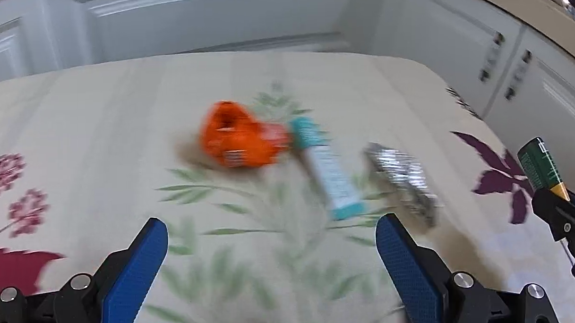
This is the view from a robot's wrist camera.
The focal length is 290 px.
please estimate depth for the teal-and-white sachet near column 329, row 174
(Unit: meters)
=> 0.198 meters, roughly.
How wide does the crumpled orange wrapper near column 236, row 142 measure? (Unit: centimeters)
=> Something like 3.9 centimeters.
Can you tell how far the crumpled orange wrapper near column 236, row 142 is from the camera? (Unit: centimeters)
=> Depth: 18.5 centimeters.
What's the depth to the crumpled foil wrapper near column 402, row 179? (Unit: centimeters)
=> It's 19.2 centimeters away.
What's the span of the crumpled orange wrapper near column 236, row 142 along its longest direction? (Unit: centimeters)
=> Around 5.6 centimeters, longest side.
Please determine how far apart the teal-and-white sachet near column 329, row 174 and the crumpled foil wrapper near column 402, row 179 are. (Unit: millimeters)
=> About 54 millimeters, straight-line.
